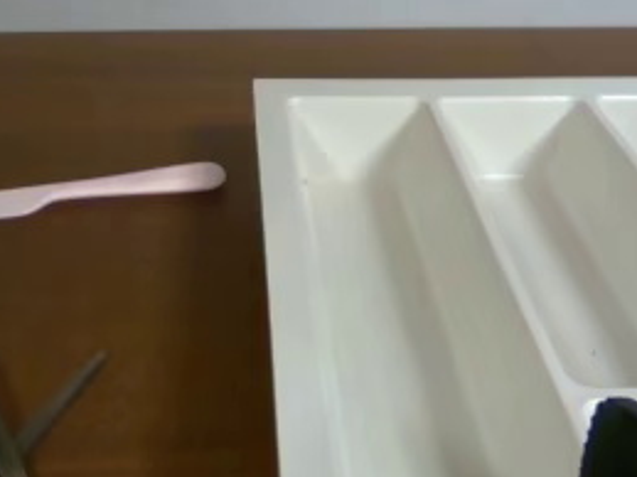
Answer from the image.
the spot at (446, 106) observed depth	435 millimetres
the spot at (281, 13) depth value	617 millimetres
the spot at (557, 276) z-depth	402 millimetres
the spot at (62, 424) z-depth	305 millimetres
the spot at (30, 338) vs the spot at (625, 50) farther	the spot at (625, 50)
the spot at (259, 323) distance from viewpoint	357 millimetres
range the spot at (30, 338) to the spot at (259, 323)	100 millimetres
